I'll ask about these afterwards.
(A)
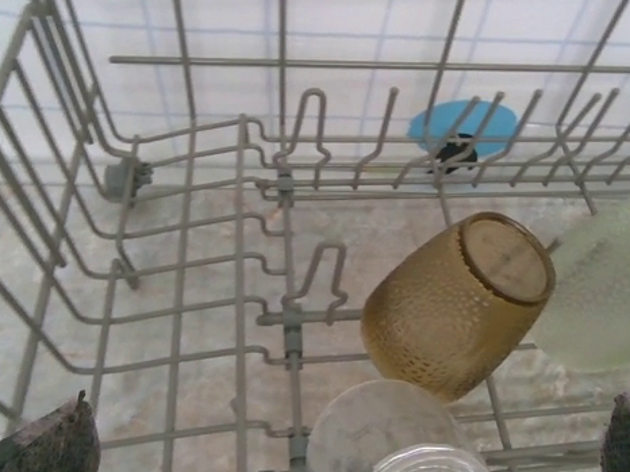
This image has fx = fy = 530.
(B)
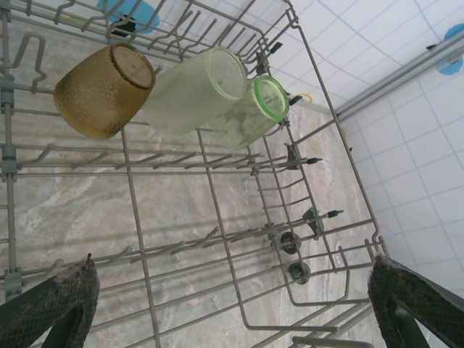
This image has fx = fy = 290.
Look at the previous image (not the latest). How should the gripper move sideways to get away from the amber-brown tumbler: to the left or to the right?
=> left
